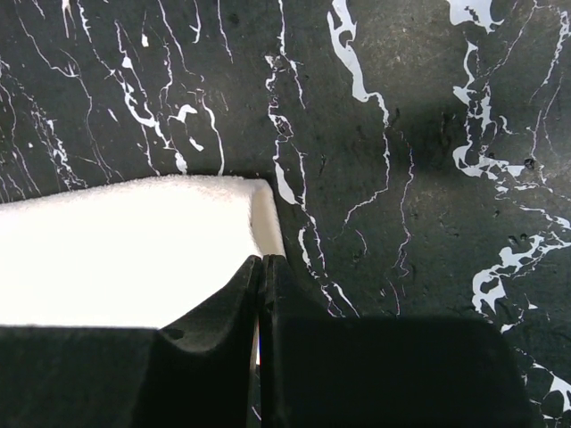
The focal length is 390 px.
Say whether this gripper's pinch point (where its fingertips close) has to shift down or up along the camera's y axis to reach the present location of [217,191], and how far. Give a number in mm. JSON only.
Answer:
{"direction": "up", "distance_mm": 33}

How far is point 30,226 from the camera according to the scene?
1.107ft

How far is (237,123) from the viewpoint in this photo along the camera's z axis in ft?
0.749

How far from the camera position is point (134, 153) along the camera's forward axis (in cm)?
27.0

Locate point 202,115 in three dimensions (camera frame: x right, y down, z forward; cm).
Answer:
(-5.1, -6.0, 23.6)

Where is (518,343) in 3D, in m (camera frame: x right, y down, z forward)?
(0.128, 0.071, 0.210)

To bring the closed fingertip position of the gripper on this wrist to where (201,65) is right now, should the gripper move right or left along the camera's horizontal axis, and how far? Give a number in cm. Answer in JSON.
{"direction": "left", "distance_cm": 4.0}

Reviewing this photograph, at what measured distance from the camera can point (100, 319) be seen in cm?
34.8

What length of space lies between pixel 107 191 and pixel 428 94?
0.750 feet

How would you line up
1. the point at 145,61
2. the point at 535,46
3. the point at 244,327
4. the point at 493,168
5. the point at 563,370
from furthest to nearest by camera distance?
the point at 145,61
the point at 563,370
the point at 493,168
the point at 535,46
the point at 244,327

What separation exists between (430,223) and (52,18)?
272 millimetres

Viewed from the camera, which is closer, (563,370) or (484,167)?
(484,167)

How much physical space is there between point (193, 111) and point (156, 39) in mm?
46

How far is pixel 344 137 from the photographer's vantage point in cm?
20.6

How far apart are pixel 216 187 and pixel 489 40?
159 mm

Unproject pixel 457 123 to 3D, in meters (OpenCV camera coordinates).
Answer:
(0.080, -0.042, 0.181)

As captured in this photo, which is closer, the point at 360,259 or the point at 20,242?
the point at 360,259

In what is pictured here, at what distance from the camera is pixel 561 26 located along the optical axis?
15.3 centimetres

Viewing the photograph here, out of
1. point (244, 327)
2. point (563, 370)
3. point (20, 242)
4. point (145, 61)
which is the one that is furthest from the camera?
point (20, 242)

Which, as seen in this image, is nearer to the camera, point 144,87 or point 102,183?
point 144,87

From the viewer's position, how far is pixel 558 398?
213 mm

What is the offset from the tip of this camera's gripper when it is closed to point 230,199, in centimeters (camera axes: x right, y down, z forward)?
(-2.4, -2.7, 8.4)

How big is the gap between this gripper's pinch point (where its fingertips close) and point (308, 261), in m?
0.100

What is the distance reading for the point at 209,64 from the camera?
0.726 feet

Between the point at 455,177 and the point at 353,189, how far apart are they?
0.171 ft

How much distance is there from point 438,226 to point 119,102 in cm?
21.5

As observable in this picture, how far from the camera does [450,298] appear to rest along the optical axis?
21.7cm
